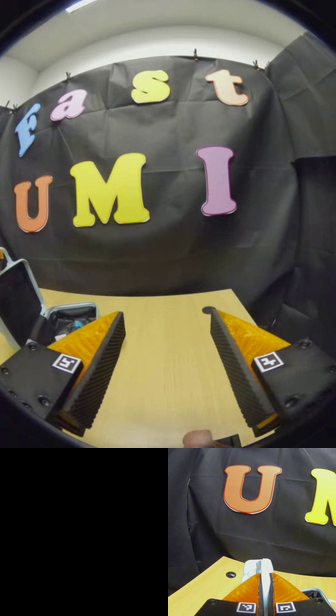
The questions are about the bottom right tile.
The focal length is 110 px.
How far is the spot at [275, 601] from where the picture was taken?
The camera is 74 millimeters from the spot at [275, 601].

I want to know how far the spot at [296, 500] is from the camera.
Approximately 441 millimeters.

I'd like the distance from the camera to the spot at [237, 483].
That's 520 millimeters.

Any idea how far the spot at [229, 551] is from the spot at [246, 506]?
approx 327 millimeters

